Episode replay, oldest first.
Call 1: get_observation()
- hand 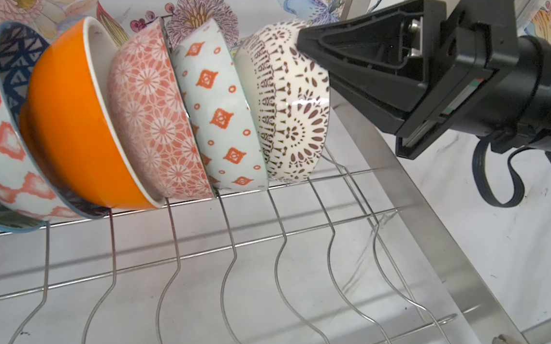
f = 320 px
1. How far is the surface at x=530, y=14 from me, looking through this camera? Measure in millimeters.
517
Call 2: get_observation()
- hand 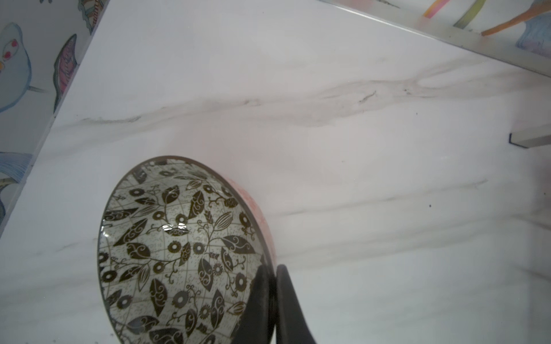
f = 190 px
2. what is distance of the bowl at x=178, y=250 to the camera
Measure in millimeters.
139
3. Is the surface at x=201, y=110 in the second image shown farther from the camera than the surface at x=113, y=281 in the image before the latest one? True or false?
false
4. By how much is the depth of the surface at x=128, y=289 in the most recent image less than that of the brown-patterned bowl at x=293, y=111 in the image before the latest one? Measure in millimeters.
82
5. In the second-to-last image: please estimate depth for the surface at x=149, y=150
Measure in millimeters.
182
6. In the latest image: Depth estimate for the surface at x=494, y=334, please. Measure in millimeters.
166
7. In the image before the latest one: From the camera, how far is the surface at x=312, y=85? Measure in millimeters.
203
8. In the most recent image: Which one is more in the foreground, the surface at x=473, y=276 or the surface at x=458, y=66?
surface at x=473, y=276
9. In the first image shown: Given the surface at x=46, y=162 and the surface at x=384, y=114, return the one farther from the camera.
surface at x=384, y=114
